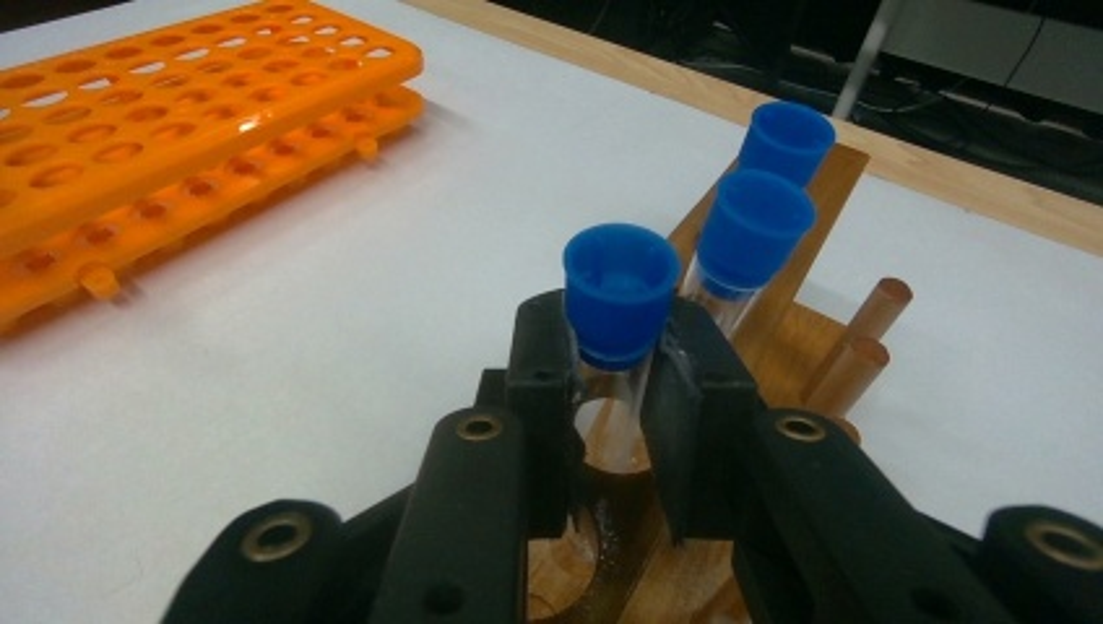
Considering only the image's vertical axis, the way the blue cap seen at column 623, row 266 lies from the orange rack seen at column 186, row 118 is down.
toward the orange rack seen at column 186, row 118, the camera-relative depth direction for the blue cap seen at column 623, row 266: farther
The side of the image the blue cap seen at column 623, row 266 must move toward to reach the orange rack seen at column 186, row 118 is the left.
